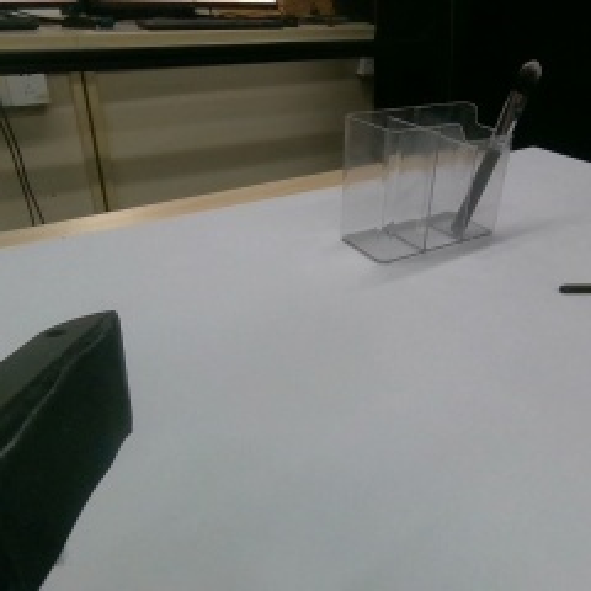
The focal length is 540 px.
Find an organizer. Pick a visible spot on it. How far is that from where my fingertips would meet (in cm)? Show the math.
Where the fingertips would meet: pixel (371, 331), depth ≈ 11.4 cm
Organizer: pixel (417, 148), depth ≈ 37.3 cm
Forward = object depth − fingertip depth = 37.3 − 11.4 = 25.9 cm
Right of the fingertips ≈ 5.4 cm
Down from the fingertips ≈ -11.0 cm
Straight-line distance = √(forward² + right² + down²) = √(25.9² + 5.4² + (-11.0)²) = 28.7 cm
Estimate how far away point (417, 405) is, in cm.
26.8
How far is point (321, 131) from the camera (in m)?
1.860
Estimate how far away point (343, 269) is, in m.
0.397
